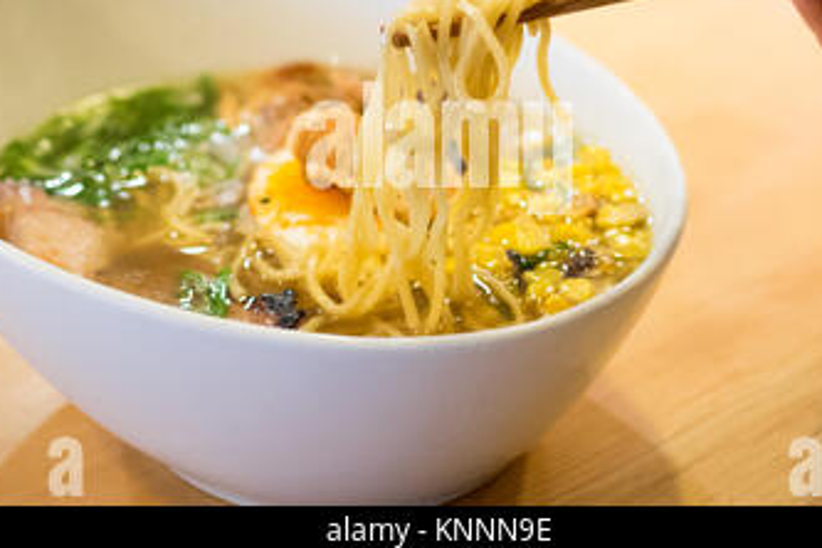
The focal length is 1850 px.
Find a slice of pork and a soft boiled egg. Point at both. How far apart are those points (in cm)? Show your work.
Slice of pork: at (285, 97), depth ≈ 67.2 cm
Soft boiled egg: at (294, 203), depth ≈ 63.1 cm
Gap across the image ≈ 3.9 cm
Depth gap = 67.2 − 63.1 = 4.1 cm
Straight-line distance = √(gap across the image² + depth gap²) = √(3.9² + 4.1²) = 5.7 cm
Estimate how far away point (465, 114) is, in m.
0.564
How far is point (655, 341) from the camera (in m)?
0.626
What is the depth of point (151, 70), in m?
0.704
